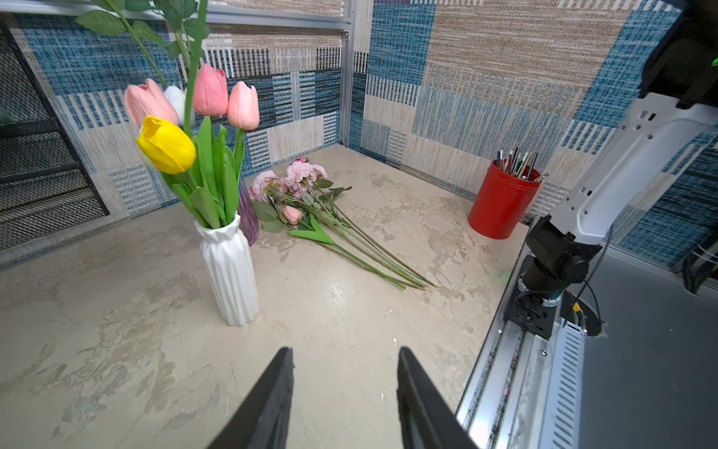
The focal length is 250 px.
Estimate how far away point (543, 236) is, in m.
0.432
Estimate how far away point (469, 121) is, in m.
0.740
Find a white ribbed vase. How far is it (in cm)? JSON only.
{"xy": [225, 247], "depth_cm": 31.6}
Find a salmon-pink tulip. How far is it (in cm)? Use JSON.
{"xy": [243, 111], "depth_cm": 26.2}
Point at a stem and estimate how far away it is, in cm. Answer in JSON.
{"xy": [128, 27], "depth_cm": 36.4}
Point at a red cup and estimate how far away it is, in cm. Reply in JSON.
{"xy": [507, 194], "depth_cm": 56.4}
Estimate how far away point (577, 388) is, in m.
0.370
